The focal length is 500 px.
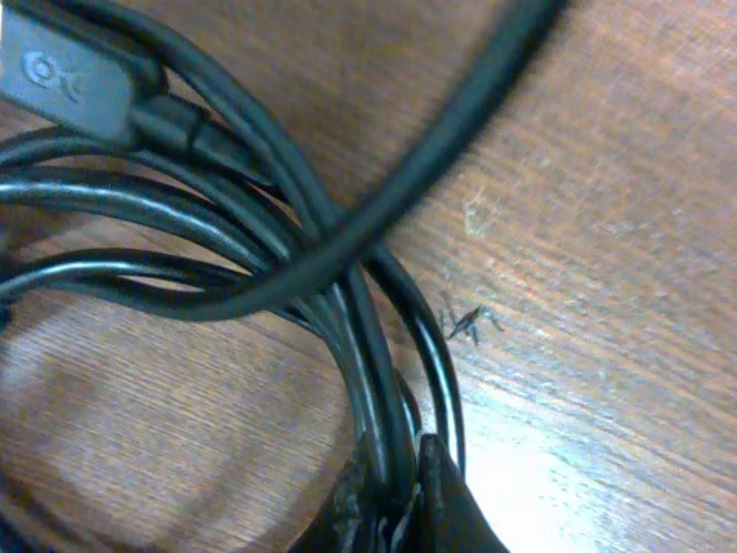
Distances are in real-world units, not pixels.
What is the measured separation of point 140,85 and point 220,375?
73mm

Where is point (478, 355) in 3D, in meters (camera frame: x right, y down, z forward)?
(0.030, 0.021, 0.133)

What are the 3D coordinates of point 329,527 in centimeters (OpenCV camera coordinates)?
(-0.5, 3.0, 6.0)

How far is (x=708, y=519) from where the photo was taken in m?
0.14

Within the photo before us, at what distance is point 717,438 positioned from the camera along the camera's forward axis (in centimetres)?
13.7

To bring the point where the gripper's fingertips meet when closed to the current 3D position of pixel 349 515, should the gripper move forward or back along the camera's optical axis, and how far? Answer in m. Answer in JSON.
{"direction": "back", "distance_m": 0.032}

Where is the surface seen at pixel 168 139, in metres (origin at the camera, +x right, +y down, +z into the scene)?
(-0.039, -0.027, 0.100)

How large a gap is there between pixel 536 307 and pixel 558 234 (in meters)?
0.02

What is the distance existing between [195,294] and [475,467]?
3.49 inches

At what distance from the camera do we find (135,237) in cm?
12.8

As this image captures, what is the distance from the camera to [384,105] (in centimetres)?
12.1

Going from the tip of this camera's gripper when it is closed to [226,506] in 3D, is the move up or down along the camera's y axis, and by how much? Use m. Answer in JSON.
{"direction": "down", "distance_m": 0.030}

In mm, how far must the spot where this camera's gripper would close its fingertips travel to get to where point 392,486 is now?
23

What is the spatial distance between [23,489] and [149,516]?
0.111 feet

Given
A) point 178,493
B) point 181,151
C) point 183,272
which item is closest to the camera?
point 181,151

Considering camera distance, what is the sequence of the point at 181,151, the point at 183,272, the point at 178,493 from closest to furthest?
1. the point at 181,151
2. the point at 183,272
3. the point at 178,493

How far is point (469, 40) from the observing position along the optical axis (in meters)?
0.12

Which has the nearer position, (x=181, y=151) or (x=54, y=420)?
(x=181, y=151)

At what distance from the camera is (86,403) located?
0.14 meters

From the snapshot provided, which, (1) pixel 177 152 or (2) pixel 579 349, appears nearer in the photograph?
(1) pixel 177 152

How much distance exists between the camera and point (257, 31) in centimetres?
11.8

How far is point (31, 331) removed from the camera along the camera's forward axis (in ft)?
0.44

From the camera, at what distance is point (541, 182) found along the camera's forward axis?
0.405 ft

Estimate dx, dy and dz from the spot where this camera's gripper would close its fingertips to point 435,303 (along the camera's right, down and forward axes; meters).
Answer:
(0.010, -0.028, 0.036)

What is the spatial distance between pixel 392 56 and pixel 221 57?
4.0 centimetres

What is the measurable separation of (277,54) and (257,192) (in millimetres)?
37

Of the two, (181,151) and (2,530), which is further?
(2,530)
